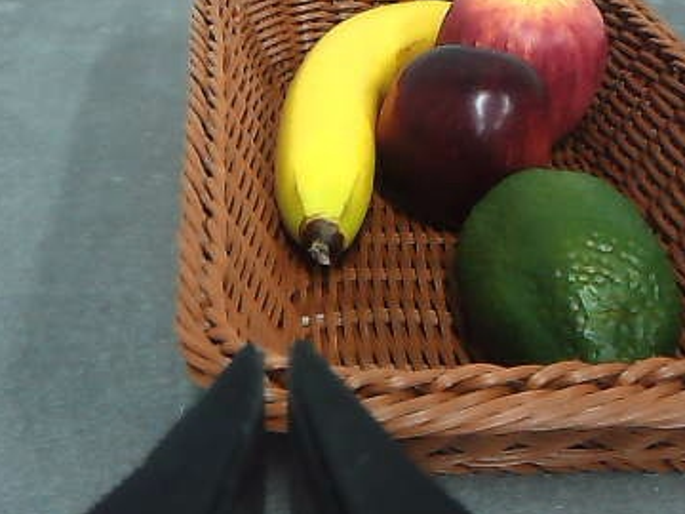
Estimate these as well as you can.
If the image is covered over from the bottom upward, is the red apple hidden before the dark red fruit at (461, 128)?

no

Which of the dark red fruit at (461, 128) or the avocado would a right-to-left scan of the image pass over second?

the dark red fruit

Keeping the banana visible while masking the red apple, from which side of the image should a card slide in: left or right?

right

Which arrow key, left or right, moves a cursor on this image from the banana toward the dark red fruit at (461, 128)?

right

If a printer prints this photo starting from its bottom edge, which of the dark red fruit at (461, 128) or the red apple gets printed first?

the dark red fruit

